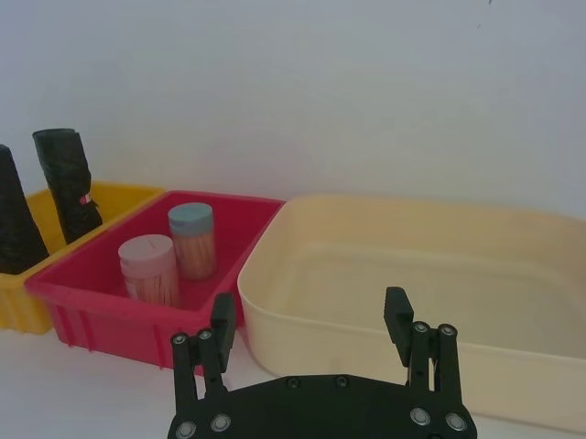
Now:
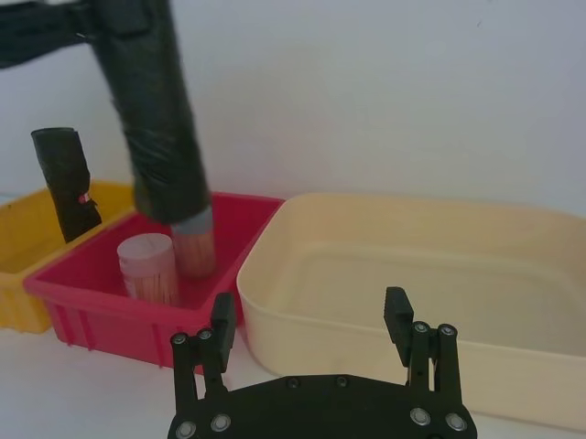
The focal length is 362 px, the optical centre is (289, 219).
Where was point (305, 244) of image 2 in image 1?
[305, 245]
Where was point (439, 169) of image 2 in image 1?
[440, 171]
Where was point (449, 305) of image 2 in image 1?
[449, 306]
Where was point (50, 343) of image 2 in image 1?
[51, 344]
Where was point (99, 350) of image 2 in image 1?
[99, 351]
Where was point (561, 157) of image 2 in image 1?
[561, 159]
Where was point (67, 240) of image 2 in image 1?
[68, 242]
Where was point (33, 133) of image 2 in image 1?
[34, 134]
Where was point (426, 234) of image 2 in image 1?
[426, 235]
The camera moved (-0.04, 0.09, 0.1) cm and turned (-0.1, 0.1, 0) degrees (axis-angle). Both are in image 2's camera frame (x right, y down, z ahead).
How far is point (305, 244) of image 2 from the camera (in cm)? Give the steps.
Same point in image 1: (305, 245)
Lens distortion: small
With the camera's turn undone = (305, 245) rotated by (0.1, -0.1, 0) degrees = (304, 244)
Parallax in x = 304 - 305 = -1 px, too small to triangulate
Depth: about 43.0 cm
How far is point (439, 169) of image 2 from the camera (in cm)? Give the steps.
Same point in image 1: (440, 171)
Lens distortion: small
With the camera's turn undone = (440, 171) rotated by (0.1, -0.1, 0) degrees = (439, 170)
Parallax in y = 170 - 169 = 1 px, too small to triangulate
Depth: about 41.4 cm
